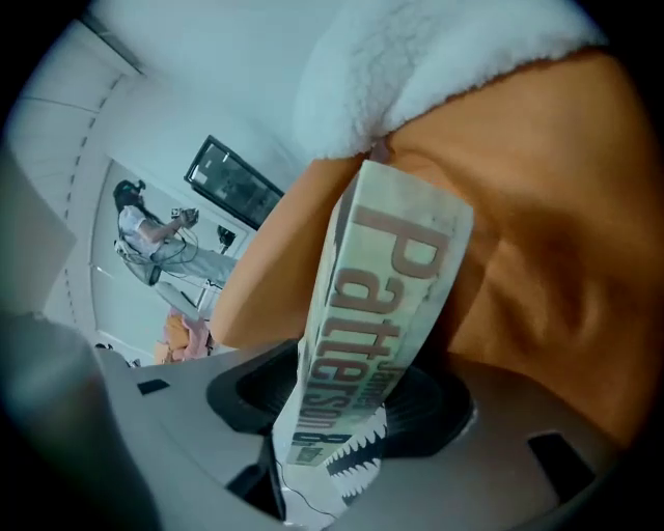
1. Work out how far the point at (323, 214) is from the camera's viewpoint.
I'd estimate 0.207 m.
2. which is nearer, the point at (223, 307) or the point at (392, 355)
Looks like the point at (392, 355).
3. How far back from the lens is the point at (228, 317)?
Depth: 0.239 m.
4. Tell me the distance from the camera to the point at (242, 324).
Depth: 0.242 m.
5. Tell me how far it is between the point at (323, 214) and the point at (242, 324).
Straight line: 0.228 m.
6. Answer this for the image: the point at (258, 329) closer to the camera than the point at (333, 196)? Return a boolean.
False
